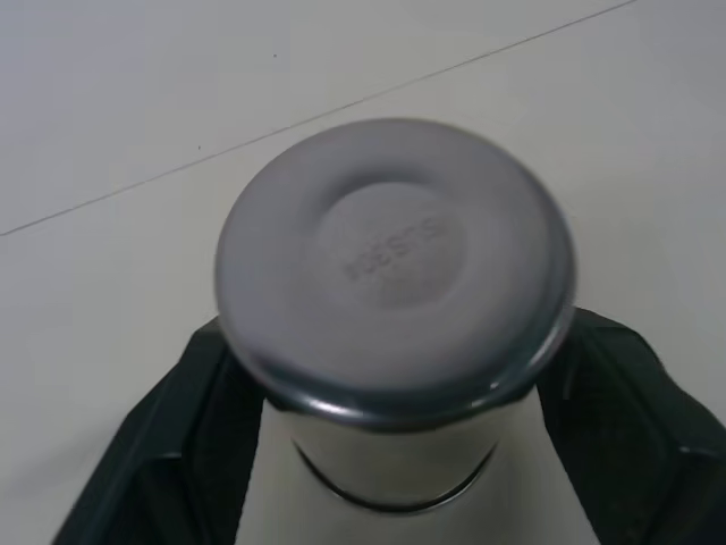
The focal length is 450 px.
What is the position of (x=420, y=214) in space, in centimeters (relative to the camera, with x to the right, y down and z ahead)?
(0.8, -0.9, 6.6)

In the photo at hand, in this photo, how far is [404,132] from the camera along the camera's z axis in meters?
0.073

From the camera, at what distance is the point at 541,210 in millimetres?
67

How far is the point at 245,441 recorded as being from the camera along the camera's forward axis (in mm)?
75

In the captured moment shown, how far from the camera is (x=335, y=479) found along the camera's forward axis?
0.259ft

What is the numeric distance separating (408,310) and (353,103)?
0.500ft

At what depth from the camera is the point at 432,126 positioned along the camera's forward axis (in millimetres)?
74

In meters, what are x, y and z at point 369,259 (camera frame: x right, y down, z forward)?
(0.001, -0.002, 0.063)

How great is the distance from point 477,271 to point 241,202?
1.43 inches

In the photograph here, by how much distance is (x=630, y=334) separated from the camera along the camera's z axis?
7.0 cm

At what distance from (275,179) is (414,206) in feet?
0.072

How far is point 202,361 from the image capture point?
2.70 inches

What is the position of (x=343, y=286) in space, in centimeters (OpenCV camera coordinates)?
(-0.3, 0.2, 6.2)

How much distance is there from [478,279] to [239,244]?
0.034 metres

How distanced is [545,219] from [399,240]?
0.022 m

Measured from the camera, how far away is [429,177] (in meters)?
0.069

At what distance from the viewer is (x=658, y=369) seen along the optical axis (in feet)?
0.209
